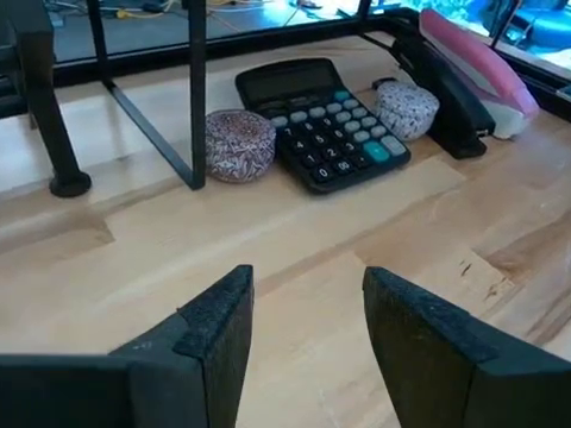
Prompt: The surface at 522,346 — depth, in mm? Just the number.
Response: 64

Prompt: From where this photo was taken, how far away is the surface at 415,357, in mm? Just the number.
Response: 74

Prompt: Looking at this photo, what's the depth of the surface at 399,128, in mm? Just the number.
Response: 387

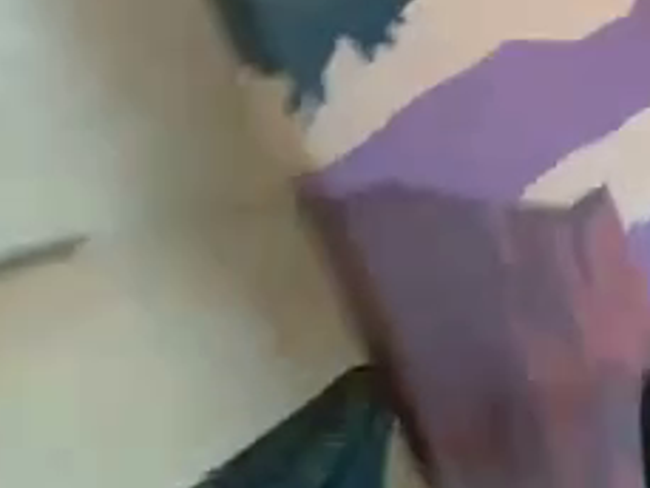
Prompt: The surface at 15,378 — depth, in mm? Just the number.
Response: 129

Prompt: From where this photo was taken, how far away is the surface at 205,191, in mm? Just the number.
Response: 138

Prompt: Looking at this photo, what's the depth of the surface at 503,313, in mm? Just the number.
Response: 123

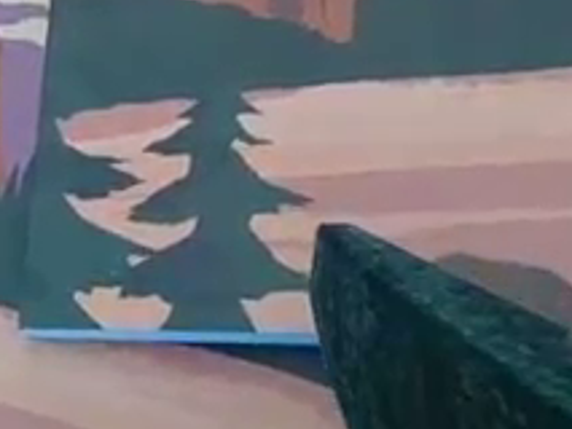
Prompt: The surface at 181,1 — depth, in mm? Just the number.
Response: 181

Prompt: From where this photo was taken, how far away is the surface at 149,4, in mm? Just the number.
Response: 181

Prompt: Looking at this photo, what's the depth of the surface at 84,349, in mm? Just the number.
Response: 161

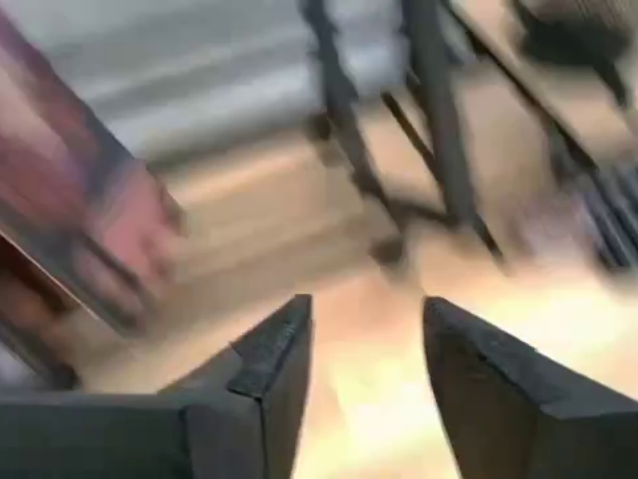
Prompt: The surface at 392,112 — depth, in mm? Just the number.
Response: 430

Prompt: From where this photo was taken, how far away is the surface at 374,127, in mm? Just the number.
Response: 422

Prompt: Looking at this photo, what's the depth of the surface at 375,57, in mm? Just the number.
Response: 444

